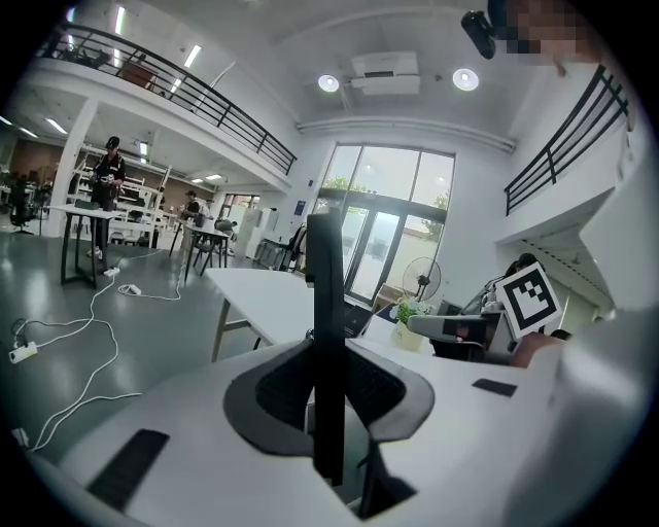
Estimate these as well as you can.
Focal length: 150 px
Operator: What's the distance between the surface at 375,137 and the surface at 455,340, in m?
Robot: Around 5.31 m.
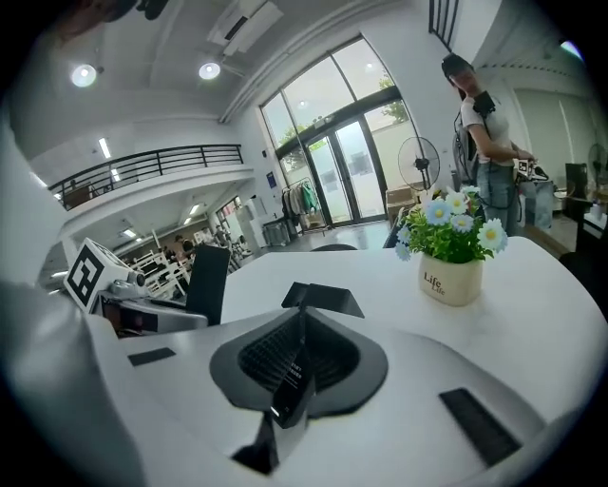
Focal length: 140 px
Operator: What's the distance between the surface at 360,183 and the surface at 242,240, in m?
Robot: Around 4.45 m.
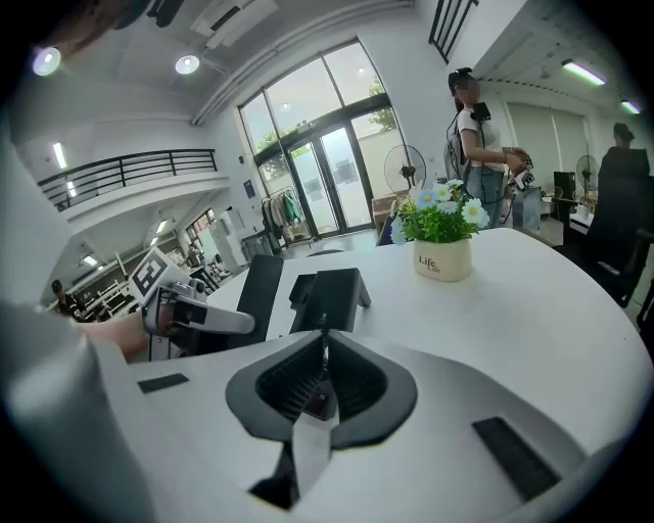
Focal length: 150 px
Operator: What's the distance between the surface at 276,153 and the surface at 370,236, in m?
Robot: Around 2.99 m.
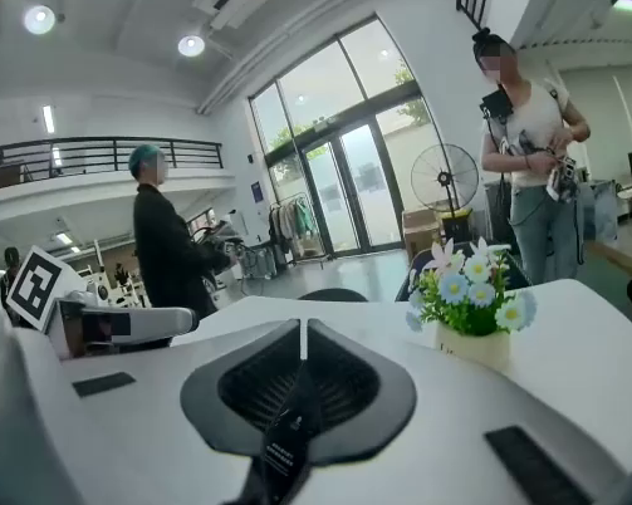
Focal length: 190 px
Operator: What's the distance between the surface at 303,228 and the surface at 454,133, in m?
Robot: Around 2.93 m.
